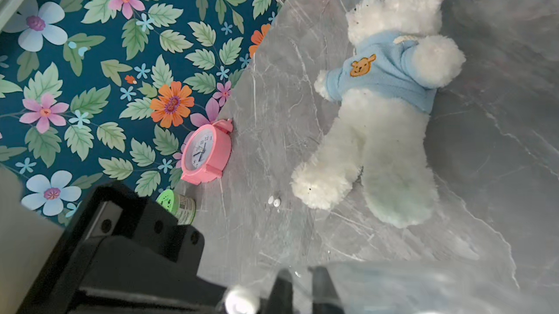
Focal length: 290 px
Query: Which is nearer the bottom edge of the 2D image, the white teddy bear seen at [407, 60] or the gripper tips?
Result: The gripper tips
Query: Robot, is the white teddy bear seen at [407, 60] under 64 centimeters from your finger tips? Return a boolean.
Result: True
